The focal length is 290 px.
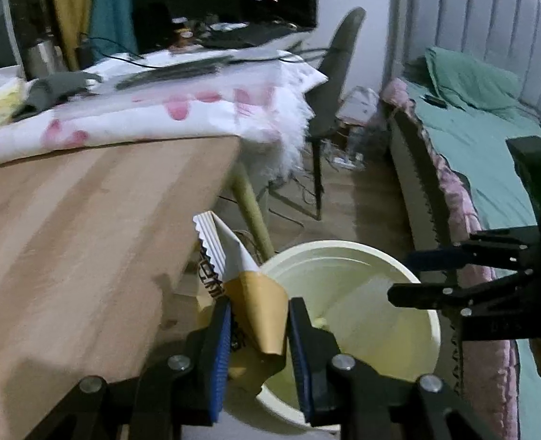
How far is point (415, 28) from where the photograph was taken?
3.908ft

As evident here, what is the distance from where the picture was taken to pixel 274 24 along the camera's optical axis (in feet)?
3.273

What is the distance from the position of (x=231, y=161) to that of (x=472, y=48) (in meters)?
1.773

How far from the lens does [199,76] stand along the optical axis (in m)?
0.320

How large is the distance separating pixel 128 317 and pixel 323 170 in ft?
4.804

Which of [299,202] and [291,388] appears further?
[299,202]

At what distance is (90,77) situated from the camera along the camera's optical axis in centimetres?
40.0

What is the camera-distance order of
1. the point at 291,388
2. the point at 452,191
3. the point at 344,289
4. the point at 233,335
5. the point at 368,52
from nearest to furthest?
the point at 233,335, the point at 291,388, the point at 344,289, the point at 452,191, the point at 368,52

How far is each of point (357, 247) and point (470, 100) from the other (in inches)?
58.02

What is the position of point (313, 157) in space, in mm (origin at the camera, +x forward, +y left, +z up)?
(1053, -161, 231)

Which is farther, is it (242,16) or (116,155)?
(242,16)

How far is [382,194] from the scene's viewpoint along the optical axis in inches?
54.30

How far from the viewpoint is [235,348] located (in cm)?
10.8

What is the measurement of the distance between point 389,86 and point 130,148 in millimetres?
1532

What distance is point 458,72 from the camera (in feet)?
3.837

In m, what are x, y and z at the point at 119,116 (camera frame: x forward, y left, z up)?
(0.286, 0.170, 0.120)

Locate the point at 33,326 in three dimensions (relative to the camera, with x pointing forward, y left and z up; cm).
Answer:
(13.7, 15.7, -6.9)

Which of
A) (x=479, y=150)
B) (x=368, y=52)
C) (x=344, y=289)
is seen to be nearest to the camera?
(x=344, y=289)

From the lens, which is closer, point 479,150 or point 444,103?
point 479,150

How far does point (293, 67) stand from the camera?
0.569 meters

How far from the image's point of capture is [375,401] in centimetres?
5.8

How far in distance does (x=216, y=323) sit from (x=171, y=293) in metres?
0.091

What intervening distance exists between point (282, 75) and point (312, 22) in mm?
1160
